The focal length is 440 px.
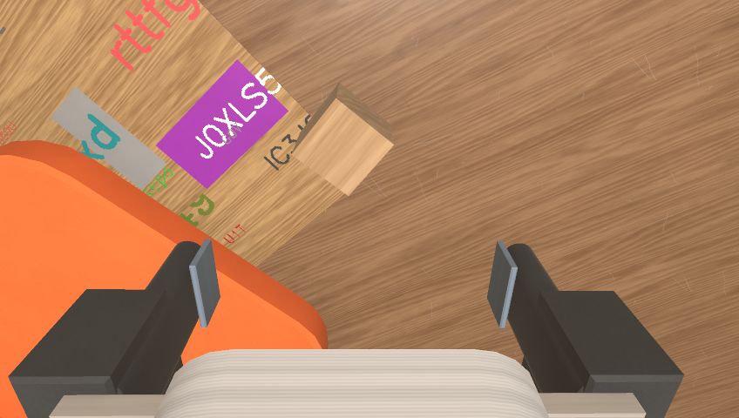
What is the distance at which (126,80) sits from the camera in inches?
10.28

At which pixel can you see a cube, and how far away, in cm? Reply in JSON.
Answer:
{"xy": [343, 140], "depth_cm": 23.9}

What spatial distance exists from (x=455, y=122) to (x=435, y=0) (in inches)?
2.83

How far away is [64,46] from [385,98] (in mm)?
187

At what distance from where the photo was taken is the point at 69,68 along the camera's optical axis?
0.844 feet

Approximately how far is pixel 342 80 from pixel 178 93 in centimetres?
10.0

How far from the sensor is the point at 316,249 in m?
0.319

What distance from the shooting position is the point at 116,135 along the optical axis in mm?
276

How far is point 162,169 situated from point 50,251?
0.108 m

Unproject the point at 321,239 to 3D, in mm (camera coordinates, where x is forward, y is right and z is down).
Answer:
(316, -35, 22)

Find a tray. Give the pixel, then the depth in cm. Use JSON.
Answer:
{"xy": [114, 253], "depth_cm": 31.3}

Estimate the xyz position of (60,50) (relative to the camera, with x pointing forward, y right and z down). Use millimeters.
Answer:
(253, -178, -91)

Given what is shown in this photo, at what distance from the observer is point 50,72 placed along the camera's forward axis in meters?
0.258

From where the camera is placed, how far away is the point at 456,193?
0.301 meters

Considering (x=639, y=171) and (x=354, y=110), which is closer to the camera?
(x=354, y=110)

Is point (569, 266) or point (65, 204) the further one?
point (569, 266)

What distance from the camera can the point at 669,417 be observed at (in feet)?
1.354

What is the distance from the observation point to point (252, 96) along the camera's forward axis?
0.267 meters

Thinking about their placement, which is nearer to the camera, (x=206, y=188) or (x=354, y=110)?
(x=354, y=110)
